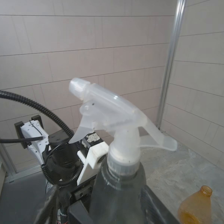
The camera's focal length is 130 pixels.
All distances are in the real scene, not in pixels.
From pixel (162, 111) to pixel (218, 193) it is 524mm.
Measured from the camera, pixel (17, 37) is 473mm away.
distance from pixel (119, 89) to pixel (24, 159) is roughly 649mm
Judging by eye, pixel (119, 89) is 767mm from the camera.
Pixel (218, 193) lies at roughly 577mm from the camera.
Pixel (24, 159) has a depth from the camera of 635mm.
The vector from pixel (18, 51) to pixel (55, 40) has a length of 156mm.
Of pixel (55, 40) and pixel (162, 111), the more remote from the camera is pixel (162, 111).
